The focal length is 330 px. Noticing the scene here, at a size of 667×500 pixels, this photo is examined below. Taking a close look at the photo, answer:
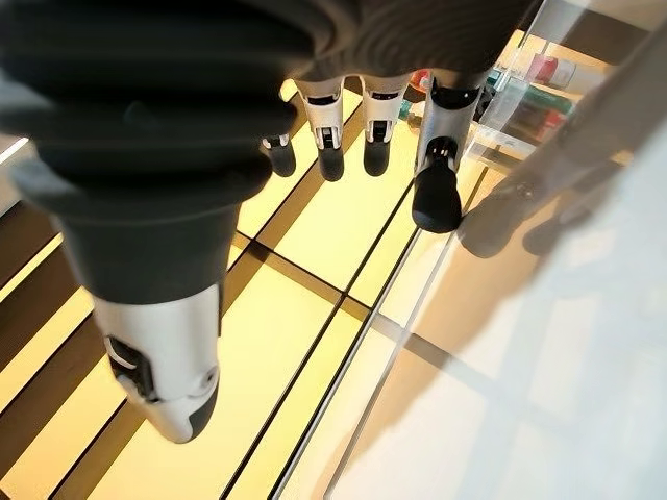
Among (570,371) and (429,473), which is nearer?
(570,371)

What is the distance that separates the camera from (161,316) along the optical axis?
64 mm

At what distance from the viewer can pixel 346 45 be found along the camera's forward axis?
67 millimetres

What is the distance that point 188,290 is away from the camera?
6.4 centimetres

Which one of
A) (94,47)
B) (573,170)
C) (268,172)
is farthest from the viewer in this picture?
(573,170)

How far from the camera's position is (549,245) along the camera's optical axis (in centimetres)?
9.6

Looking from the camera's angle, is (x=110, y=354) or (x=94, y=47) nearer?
(x=94, y=47)

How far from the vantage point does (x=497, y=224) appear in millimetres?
120

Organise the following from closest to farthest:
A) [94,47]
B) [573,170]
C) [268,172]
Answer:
[94,47], [268,172], [573,170]

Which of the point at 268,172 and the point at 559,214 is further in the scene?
the point at 559,214

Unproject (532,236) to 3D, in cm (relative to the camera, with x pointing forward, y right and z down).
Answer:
(10.4, 6.7, -0.9)

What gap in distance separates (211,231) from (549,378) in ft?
0.278

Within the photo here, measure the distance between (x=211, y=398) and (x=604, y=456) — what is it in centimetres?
8.3

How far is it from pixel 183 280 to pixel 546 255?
9.8 centimetres

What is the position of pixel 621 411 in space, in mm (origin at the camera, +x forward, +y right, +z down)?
(62, 58, 28)

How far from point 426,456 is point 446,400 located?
0.019 m

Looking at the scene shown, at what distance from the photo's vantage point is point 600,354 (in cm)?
7.1

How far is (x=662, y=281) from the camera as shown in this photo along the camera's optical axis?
0.208 feet

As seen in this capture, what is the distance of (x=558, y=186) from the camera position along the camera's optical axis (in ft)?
0.329

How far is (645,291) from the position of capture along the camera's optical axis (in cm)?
6.6

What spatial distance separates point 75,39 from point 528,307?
11.2 centimetres

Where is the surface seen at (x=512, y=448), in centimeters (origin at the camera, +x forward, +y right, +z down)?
(8.1, 4.8, 4.5)

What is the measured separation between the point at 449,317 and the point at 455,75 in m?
0.085
